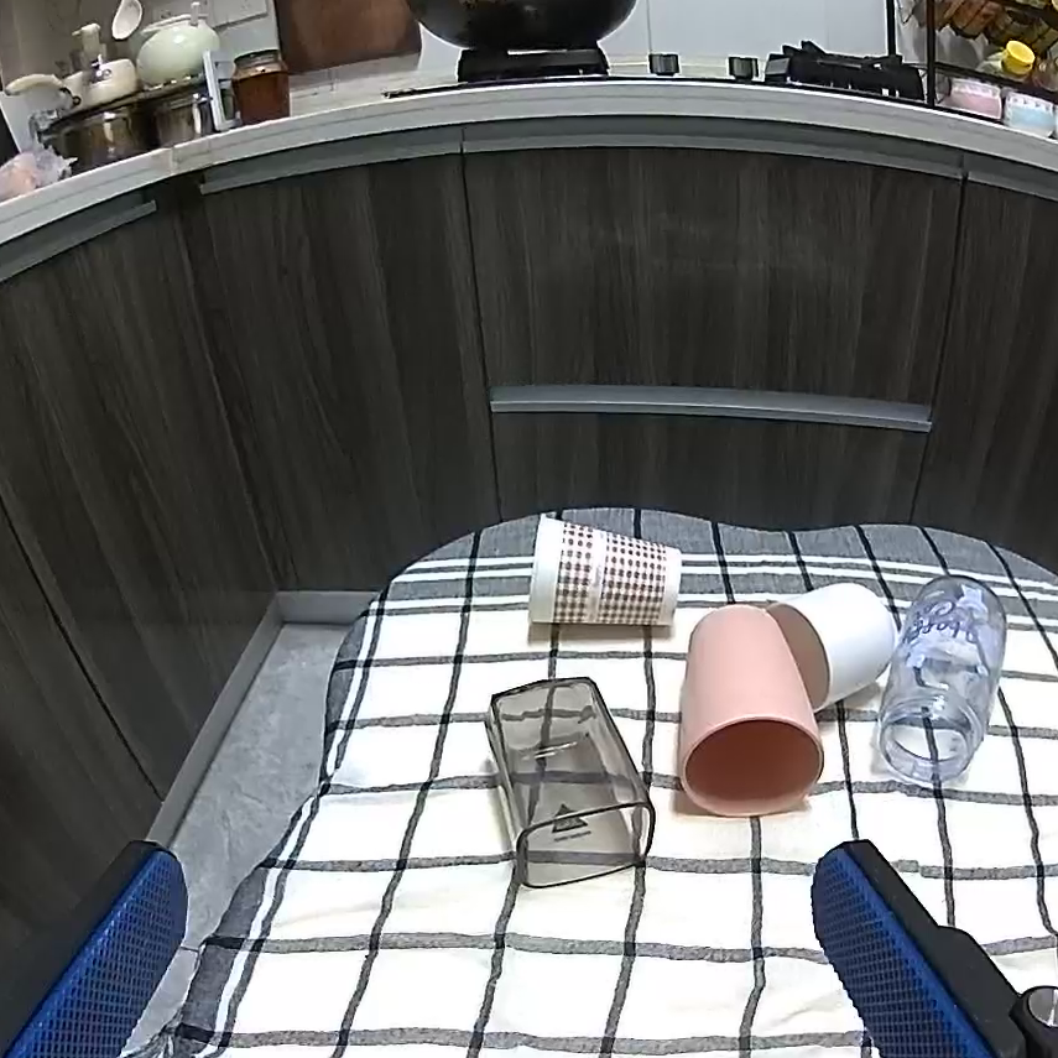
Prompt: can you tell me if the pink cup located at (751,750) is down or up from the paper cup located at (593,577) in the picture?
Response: Down

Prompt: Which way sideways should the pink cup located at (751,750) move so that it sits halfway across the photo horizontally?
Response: Left

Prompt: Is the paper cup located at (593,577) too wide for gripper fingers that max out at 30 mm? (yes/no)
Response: Yes

